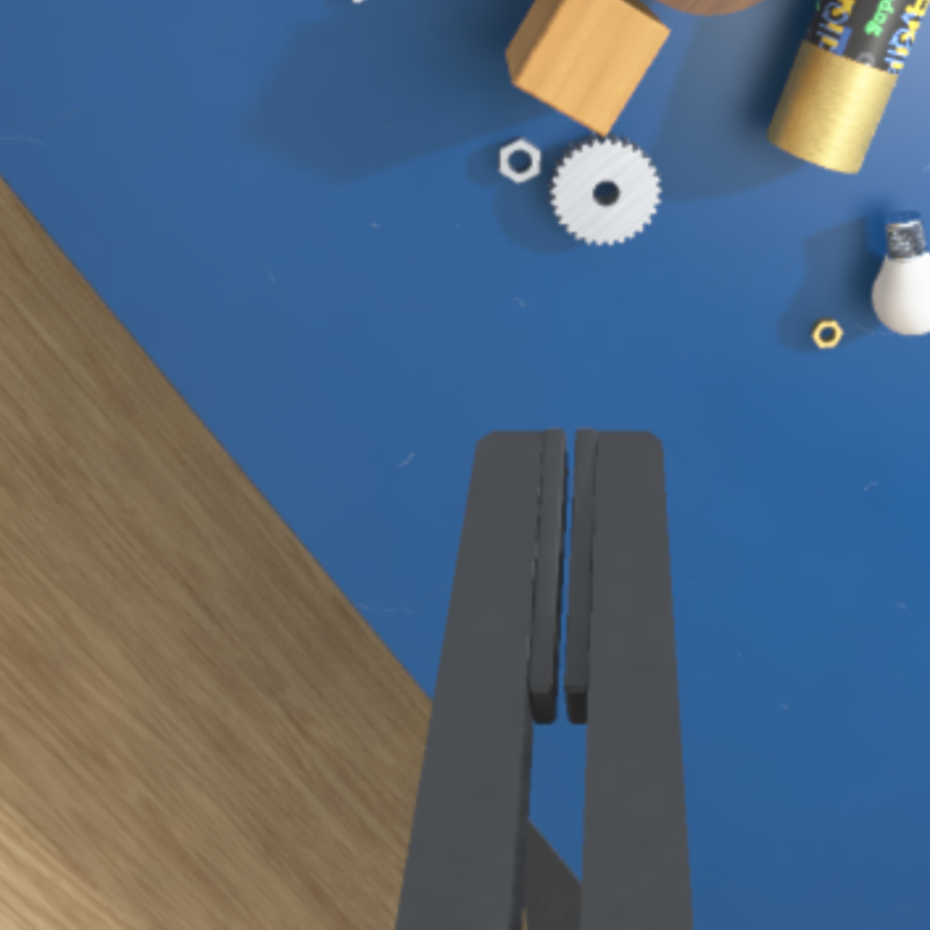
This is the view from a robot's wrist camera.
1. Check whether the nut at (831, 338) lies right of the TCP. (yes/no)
Yes
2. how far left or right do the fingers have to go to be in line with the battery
Right 71 mm
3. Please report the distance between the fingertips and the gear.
294 mm
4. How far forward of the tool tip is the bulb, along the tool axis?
216 mm
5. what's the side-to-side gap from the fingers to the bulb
Right 100 mm
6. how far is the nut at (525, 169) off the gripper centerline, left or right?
Left 33 mm
